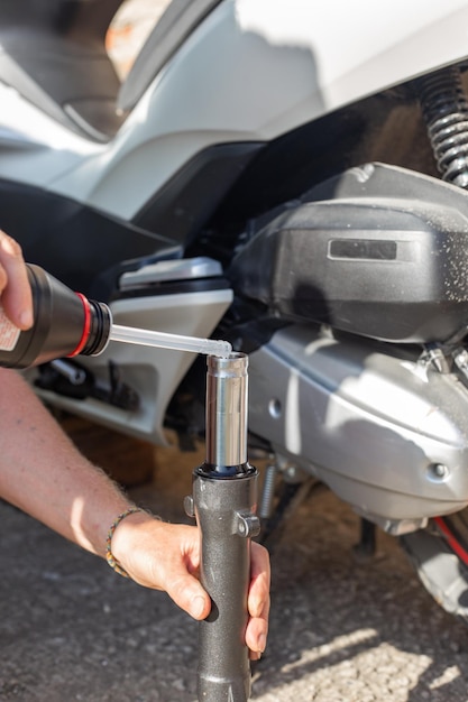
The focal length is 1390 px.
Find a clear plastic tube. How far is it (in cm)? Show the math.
Location: (170, 341)
Edges: (110, 332), (231, 350)
Size in pixels = sqrt((231 - 110)^2 + (350 - 332)^2) = 122 px
Actual size ≈ 8.9 cm
Distance from the camera = focal length * actual size / size in pixels = 1390 * 8.9 / 122 = 101.4 cm
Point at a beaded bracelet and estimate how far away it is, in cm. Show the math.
Location: (109, 541)
Edges: (111, 567), (126, 509)
Size in pixels = sqrt((126 - 111)^2 + (567 - 509)^2) = 60 px
Actual size ≈ 4.8 cm
Distance from the camera = focal length * actual size / size in pixels = 1390 * 4.8 / 60 = 111.2 cm
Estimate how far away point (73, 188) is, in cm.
146.3
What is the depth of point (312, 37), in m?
1.15
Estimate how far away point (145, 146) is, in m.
1.36
